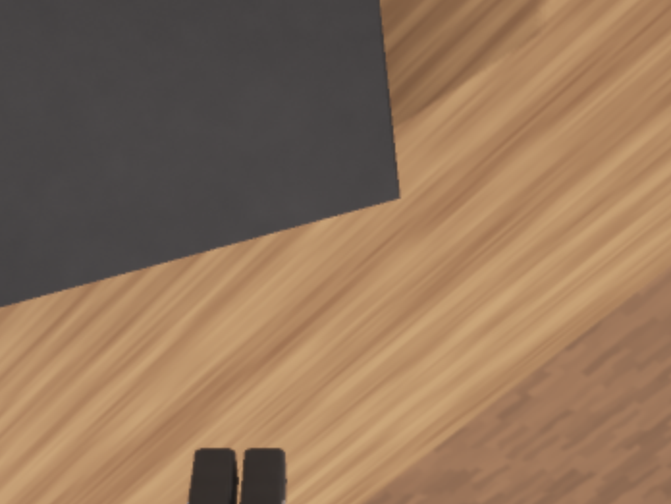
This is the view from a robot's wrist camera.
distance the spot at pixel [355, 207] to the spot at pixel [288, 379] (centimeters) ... 8.4
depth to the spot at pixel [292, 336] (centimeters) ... 26.5
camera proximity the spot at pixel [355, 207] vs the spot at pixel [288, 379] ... spot at pixel [355, 207]
